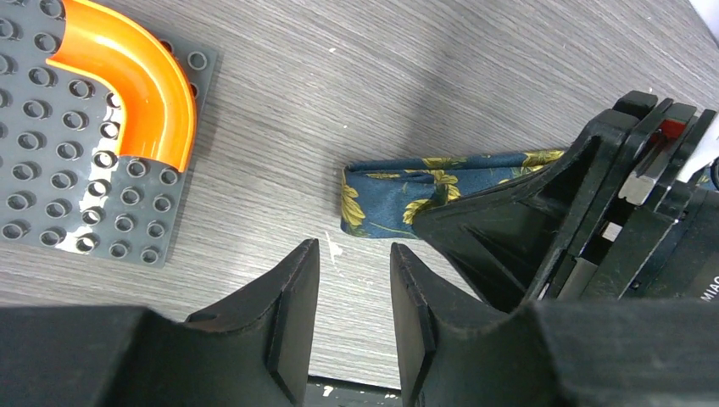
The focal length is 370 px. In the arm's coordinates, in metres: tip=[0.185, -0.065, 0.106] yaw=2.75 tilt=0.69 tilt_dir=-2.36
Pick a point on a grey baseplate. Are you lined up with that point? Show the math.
Grey baseplate: at (91, 201)
Where the gripper would land, going straight down: (310, 199)
Error right in the picture ≈ -0.120 m
Error up in the picture ≈ 0.009 m
Picture right, in the arm's axes = (cos(yaw), sin(yaw)) = (cos(2.75), sin(2.75)) = (-0.924, 0.382)
Picture up, in the arm's axes = (-sin(yaw), cos(yaw)) = (-0.382, -0.924)
Move = error right * picture right + error up * picture up = -0.120 * (-0.924, 0.382) + 0.009 * (-0.382, -0.924) = (0.107, -0.054) m
Goal = tip + move = (0.185, -0.065) + (0.107, -0.054) = (0.292, -0.119) m
Length of the move = sqrt(0.107^2 + (-0.054)^2) = 0.120 m
Lined up (within 0.02 m)? 0.120 >= 0.02, so no
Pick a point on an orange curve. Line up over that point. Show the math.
Orange curve: at (111, 51)
Where the gripper would land, going straight down: (310, 199)
Error right in the picture ≈ -0.095 m
Error up in the picture ≈ 0.082 m
Picture right, in the arm's axes = (cos(yaw), sin(yaw)) = (cos(2.75), sin(2.75)) = (-0.924, 0.382)
Picture up, in the arm's axes = (-sin(yaw), cos(yaw)) = (-0.382, -0.924)
Move = error right * picture right + error up * picture up = -0.095 * (-0.924, 0.382) + 0.082 * (-0.382, -0.924) = (0.056, -0.112) m
Goal = tip + move = (0.185, -0.065) + (0.056, -0.112) = (0.241, -0.177) m
Length of the move = sqrt(0.056^2 + (-0.112)^2) = 0.125 m
Lined up before the move (within 0.02 m)? 0.125 >= 0.02, so no
